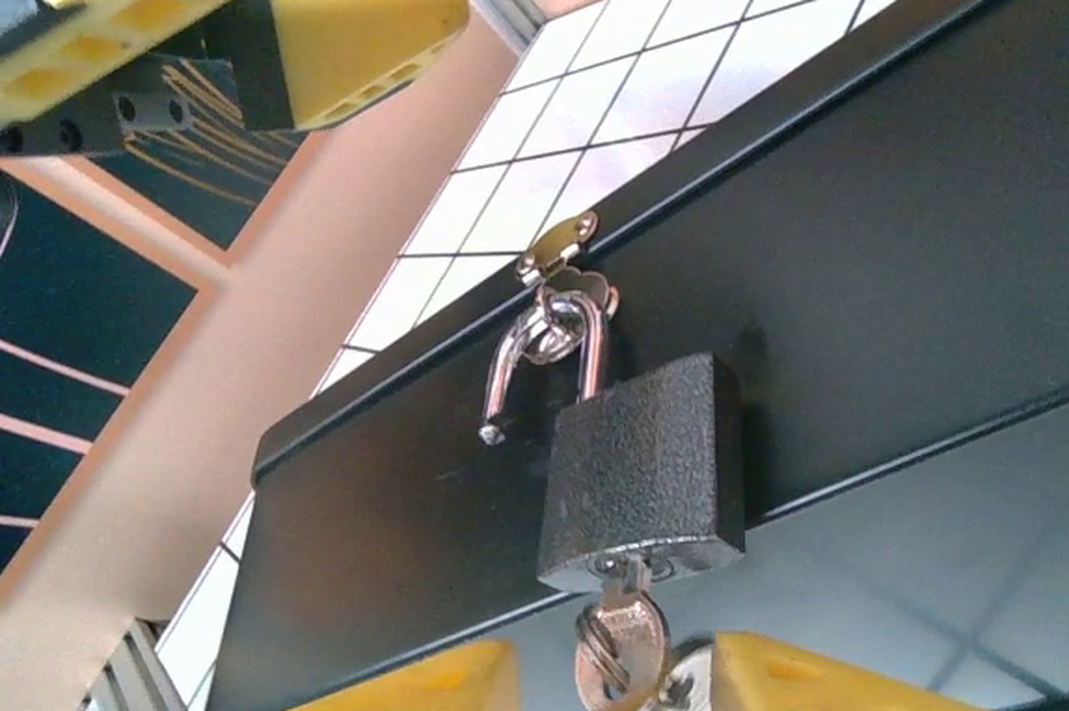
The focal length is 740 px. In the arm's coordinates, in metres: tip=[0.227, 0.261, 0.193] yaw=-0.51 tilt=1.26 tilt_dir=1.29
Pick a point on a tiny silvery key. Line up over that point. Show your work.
Tiny silvery key: at (624, 644)
Going straight down, the gripper lands at: (628, 684)
Gap right in the image ≈ 0.000 m
Gap up in the image ≈ 0.004 m
Image right, in the arm's axes = (cos(yaw), sin(yaw)) = (cos(-0.51), sin(-0.51)) = (0.873, -0.488)
Image up, in the arm's axes = (-sin(yaw), cos(yaw)) = (0.488, 0.873)
Move = gap right * image right + gap up * image up = 0.000 * (0.873, -0.488) + 0.004 * (0.488, 0.873) = (0.002, 0.003) m
New position = tip + move = (0.227, 0.261) + (0.002, 0.003) = (0.229, 0.264) m
Length of the move = sqrt(0.002^2 + 0.003^2) = 0.004 m
Already lined up (within 0.02 m)? 0.004 < 0.02, so yes
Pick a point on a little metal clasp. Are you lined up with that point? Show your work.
Little metal clasp: at (559, 304)
Going straight down, the gripper lands at: (628, 684)
Gap right in the image ≈ -0.007 m
Gap up in the image ≈ 0.073 m
Image right, in the arm's axes = (cos(yaw), sin(yaw)) = (cos(-0.51), sin(-0.51)) = (0.873, -0.488)
Image up, in the arm's axes = (-sin(yaw), cos(yaw)) = (0.488, 0.873)
Move = gap right * image right + gap up * image up = -0.007 * (0.873, -0.488) + 0.073 * (0.488, 0.873) = (0.030, 0.067) m
New position = tip + move = (0.227, 0.261) + (0.030, 0.067) = (0.257, 0.328) m
Length of the move = sqrt(0.030^2 + 0.067^2) = 0.073 m
Lined up (within 0.02 m)? 0.073 >= 0.02, so no
